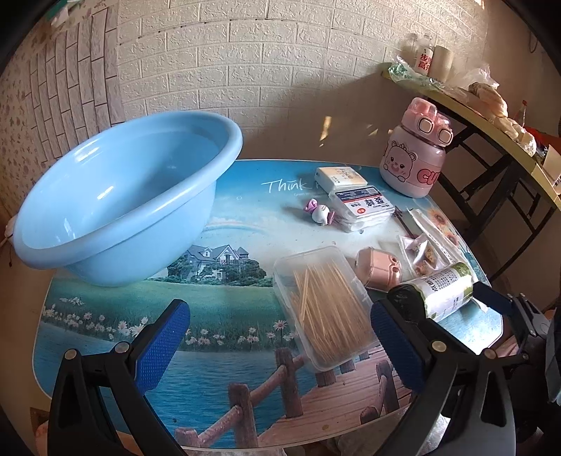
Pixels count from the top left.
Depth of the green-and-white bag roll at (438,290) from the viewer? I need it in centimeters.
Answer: Roughly 14.9 cm.
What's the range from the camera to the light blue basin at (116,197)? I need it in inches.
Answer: Roughly 9.5 in.
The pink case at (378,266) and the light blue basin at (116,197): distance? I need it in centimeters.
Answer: Roughly 34.8 cm.
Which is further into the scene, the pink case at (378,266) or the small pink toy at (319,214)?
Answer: The small pink toy.
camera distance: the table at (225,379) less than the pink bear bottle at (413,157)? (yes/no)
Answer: Yes.
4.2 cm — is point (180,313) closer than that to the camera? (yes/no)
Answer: No.
